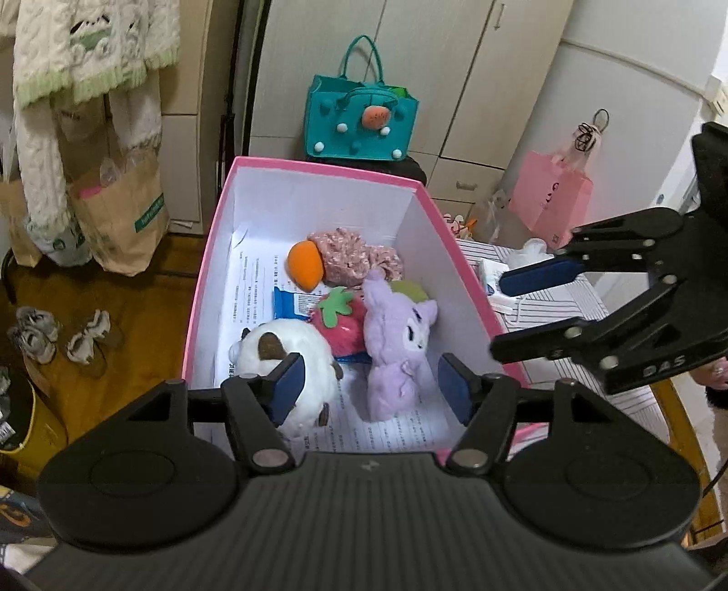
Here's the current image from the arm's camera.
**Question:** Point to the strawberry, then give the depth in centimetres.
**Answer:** <339, 318>, 26 centimeters

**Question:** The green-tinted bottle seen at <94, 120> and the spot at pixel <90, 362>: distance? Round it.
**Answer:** I can't tell, because I don't see any green-tinted bottle.

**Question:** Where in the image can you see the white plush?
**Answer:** <316, 371>

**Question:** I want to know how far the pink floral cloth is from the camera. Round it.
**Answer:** Around 33 centimeters

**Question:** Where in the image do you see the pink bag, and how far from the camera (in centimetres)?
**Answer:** <550, 205>, 101 centimeters

